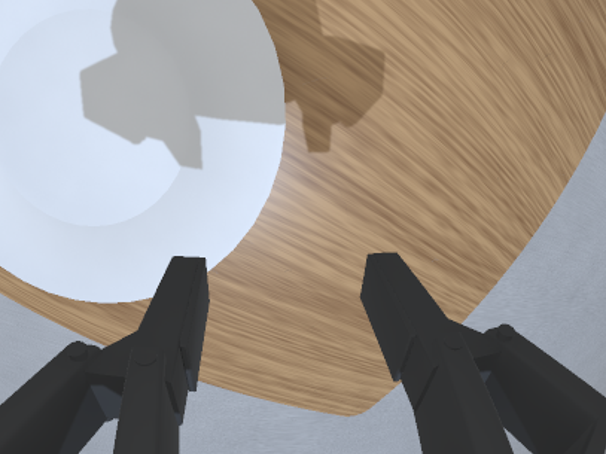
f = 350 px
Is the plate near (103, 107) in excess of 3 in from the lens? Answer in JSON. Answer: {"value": true}
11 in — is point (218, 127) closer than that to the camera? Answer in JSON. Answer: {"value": true}
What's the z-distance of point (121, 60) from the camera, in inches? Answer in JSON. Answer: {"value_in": 4.9}
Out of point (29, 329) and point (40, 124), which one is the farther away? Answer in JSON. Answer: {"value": "point (29, 329)"}
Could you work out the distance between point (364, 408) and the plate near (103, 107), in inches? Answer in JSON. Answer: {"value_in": 12.1}
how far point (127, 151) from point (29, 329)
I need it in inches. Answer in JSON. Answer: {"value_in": 6.2}
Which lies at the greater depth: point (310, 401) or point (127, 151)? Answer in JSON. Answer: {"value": "point (310, 401)"}
